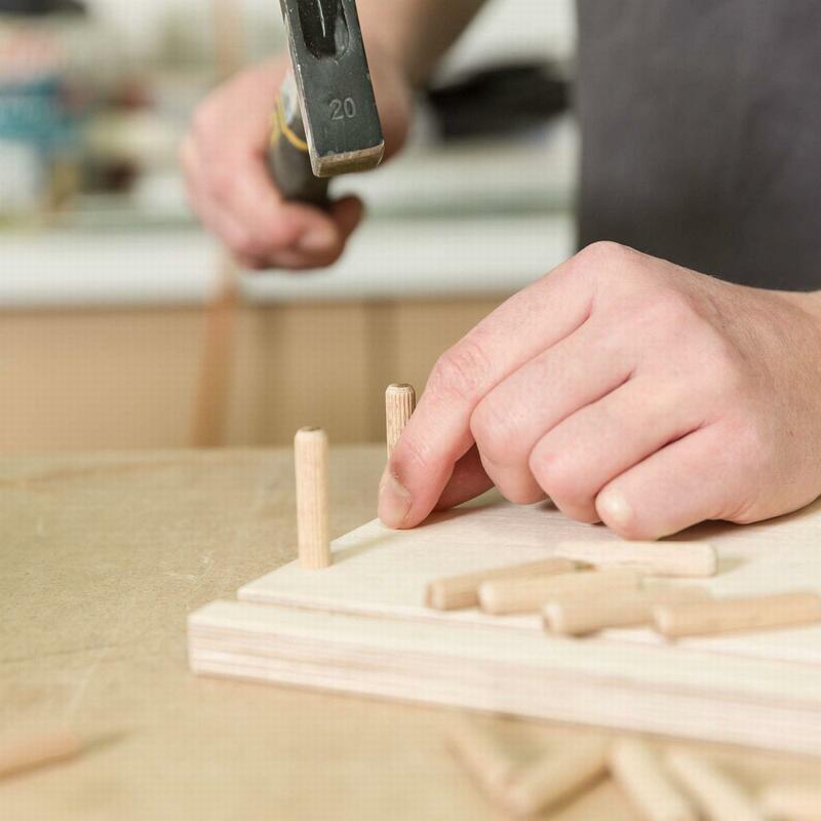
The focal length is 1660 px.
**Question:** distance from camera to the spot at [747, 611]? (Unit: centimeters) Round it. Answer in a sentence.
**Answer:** The depth is 35 cm.

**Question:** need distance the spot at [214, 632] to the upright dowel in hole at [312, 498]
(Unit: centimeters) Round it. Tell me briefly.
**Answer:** Close to 4 cm.

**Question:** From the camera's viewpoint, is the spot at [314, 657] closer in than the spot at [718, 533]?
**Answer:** Yes

